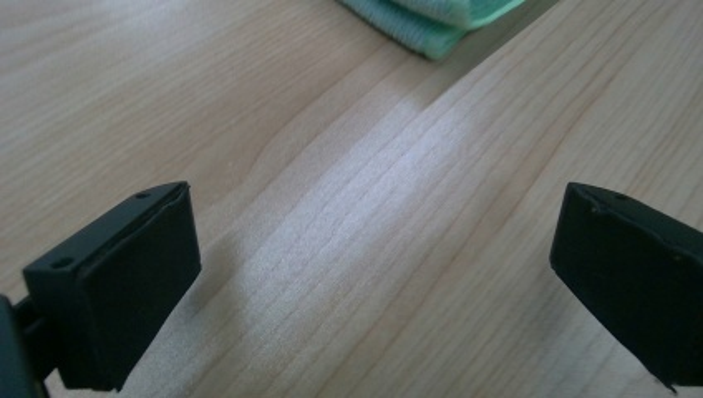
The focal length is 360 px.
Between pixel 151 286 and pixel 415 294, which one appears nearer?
pixel 151 286

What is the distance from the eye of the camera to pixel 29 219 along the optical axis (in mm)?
108

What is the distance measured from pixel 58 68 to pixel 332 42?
4.00 inches

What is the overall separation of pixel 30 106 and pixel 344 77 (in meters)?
0.110

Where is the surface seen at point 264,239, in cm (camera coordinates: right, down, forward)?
(-2.6, 1.2, 10.9)

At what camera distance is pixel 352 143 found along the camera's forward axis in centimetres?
12.4

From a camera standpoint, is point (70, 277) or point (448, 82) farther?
point (448, 82)

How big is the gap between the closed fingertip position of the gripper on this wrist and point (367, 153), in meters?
0.018

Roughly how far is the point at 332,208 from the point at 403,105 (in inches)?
1.88

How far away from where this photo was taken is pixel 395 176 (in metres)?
0.119

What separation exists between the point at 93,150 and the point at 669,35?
229 mm

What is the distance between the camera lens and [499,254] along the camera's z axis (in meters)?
0.110

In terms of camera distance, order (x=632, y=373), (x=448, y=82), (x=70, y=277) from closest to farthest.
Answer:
(x=70, y=277), (x=632, y=373), (x=448, y=82)

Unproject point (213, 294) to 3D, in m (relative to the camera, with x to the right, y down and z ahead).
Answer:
(-0.039, 0.027, 0.102)

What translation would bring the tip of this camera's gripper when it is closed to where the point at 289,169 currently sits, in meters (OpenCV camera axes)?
(-0.025, -0.005, 0.011)

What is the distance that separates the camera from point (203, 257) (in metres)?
0.106

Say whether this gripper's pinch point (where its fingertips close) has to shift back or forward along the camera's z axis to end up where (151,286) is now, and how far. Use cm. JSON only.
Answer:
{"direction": "back", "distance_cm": 3.9}

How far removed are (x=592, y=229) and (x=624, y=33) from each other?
0.127 metres

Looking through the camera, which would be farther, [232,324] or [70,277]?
[232,324]

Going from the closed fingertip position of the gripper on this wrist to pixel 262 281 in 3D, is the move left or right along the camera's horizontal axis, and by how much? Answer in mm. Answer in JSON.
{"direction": "left", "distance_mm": 30}

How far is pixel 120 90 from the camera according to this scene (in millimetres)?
129

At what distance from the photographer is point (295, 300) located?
102mm

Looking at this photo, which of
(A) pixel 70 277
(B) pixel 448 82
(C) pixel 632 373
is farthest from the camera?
(B) pixel 448 82

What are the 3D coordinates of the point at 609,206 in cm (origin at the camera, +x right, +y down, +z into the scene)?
(4.9, 0.1, 6.9)

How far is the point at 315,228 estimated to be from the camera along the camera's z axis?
0.111 meters

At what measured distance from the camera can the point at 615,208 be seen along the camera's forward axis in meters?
0.068

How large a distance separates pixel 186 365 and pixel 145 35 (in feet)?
0.402
